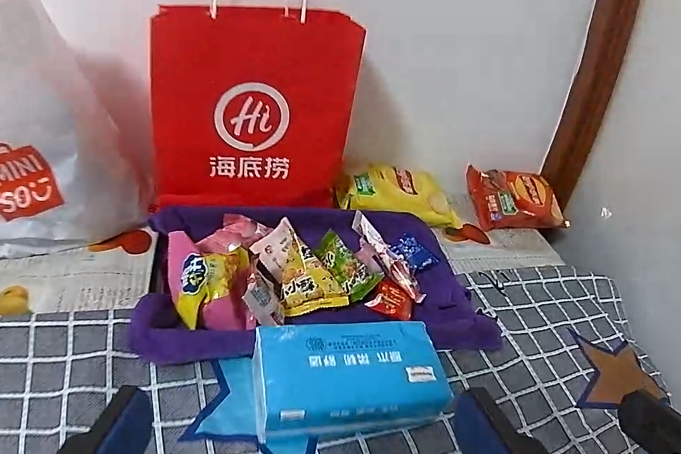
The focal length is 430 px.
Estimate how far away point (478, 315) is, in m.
0.431
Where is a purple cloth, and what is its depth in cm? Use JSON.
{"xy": [156, 337], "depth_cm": 36.5}
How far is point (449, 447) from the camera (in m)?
0.353
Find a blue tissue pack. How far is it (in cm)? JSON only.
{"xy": [320, 378], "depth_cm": 32.8}
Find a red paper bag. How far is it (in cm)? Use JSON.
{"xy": [250, 89], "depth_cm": 43.8}
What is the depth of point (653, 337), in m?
0.519
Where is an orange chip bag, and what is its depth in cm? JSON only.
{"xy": [508, 197], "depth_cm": 64.8}
